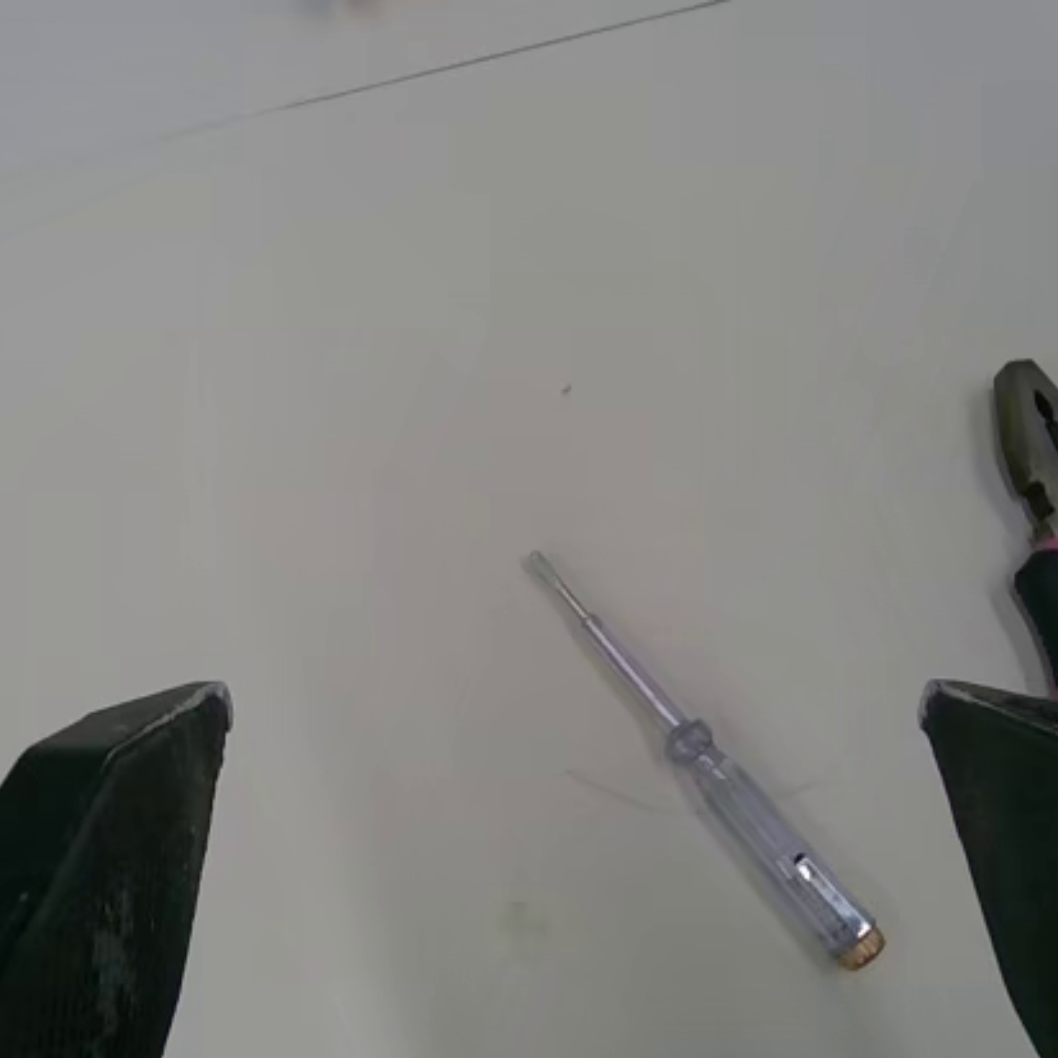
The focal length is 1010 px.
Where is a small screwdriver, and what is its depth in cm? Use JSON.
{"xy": [736, 800], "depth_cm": 25.9}
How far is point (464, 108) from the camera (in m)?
0.356
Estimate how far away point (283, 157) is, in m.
0.348
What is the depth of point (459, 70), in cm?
36.2
